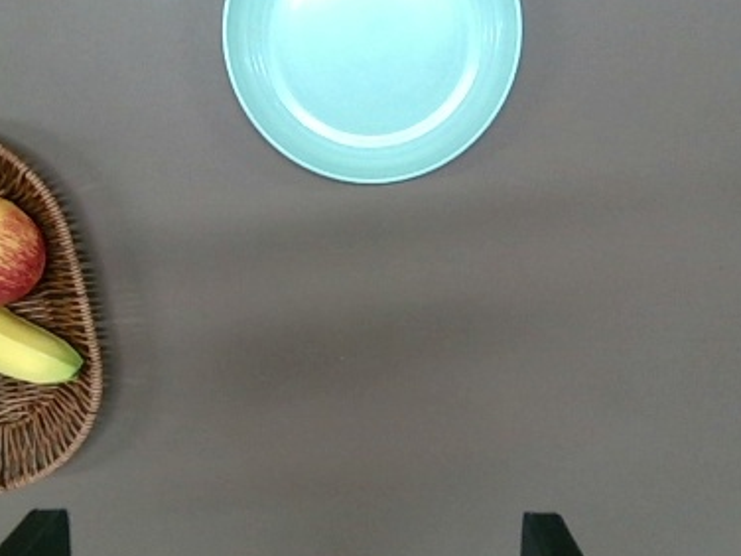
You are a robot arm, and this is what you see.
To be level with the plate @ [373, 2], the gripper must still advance 37.2 cm.
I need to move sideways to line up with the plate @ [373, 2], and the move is 2.8 cm to the right.
